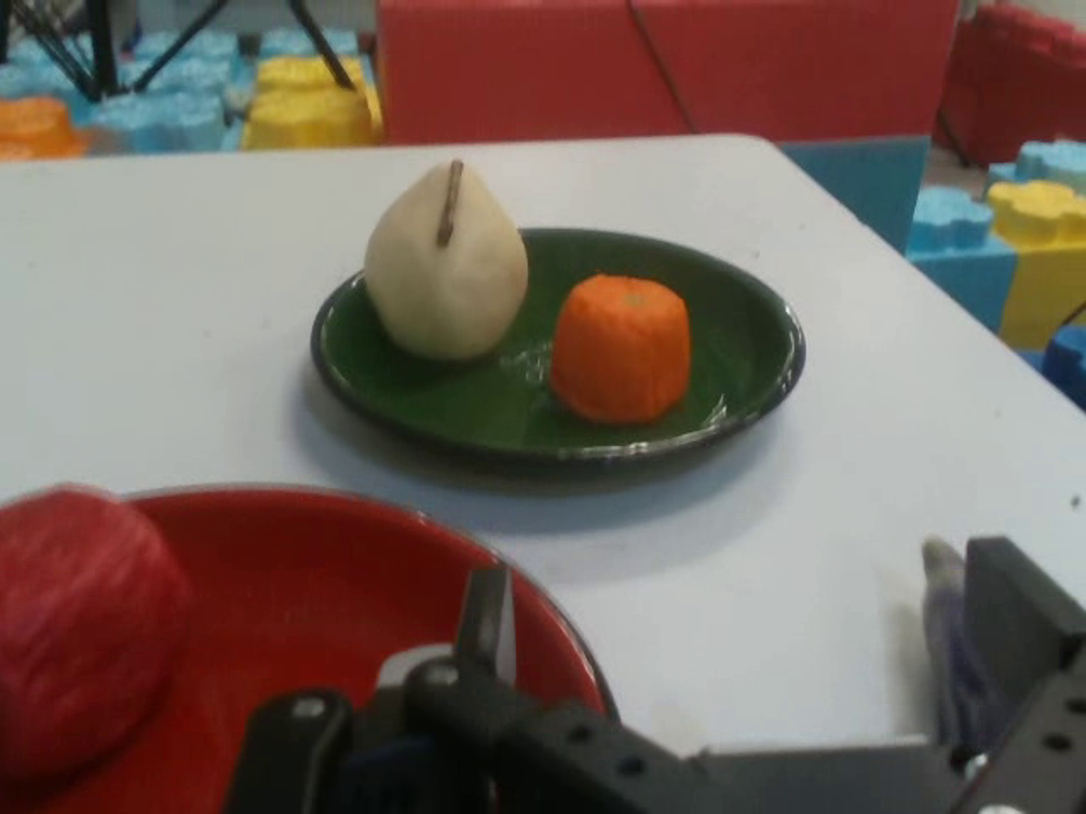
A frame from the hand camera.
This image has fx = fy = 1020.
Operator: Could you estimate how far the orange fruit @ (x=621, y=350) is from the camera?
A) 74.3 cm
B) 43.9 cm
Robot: B
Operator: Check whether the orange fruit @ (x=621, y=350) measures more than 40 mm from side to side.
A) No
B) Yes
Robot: B
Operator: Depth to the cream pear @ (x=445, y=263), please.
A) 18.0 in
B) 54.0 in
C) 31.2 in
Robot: A
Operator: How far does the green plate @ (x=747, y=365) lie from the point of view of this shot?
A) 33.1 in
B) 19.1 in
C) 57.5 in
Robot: B
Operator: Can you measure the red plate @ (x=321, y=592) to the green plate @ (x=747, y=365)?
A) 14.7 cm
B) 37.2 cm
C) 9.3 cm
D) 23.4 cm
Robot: D
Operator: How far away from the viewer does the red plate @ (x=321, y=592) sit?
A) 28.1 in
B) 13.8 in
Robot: B
